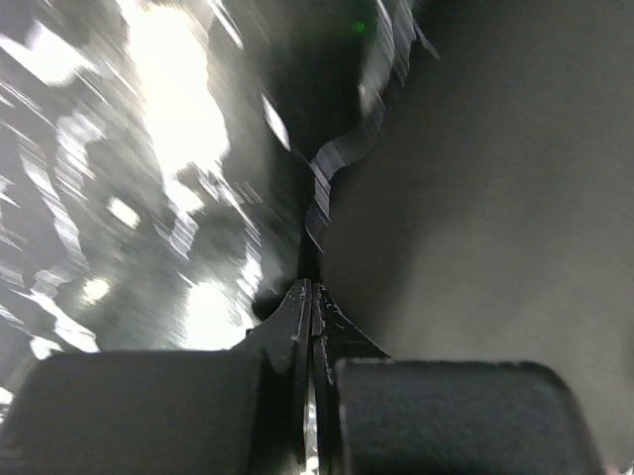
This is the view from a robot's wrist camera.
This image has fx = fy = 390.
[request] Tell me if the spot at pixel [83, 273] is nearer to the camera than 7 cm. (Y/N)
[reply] N
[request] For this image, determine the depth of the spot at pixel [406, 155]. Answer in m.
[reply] 0.122 m
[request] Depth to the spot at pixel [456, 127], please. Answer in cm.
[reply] 11.8 cm
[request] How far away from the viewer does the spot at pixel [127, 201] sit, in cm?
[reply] 12.3 cm
